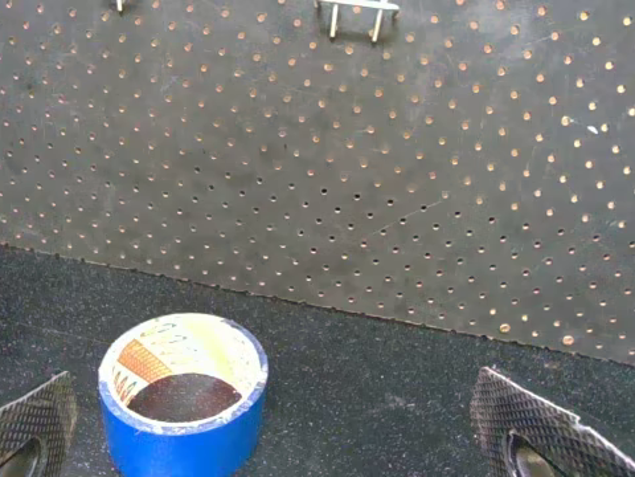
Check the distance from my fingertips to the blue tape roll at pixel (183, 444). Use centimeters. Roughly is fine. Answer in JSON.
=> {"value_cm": 13}
